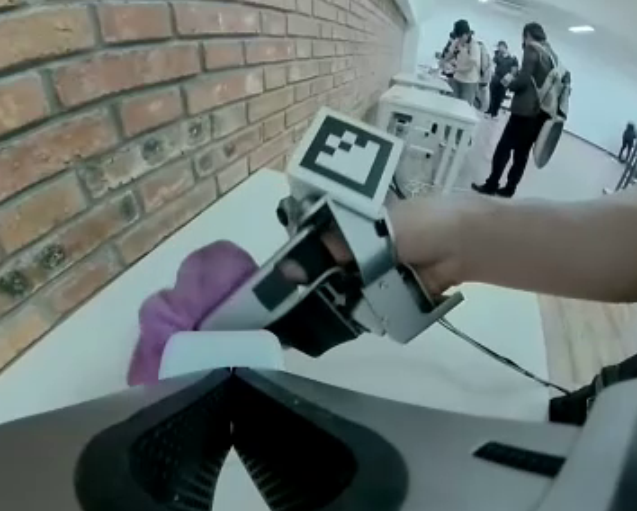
Find out if the point at 393,108 is farther than 40 inches from the camera
(yes/no)
=> yes
What is the true 3D distance from the point at 407,243 to the point at 98,8? (Unit: inches) No need to be exact. Leave out the unit.
=> 15
What's the z-distance of the point at 76,306 from the camera? (Unit: inches) No need to be exact. Leave out the unit.
=> 10
Which is at a greater distance from the camera, the point at 407,243 or the point at 123,94?
=> point at 123,94
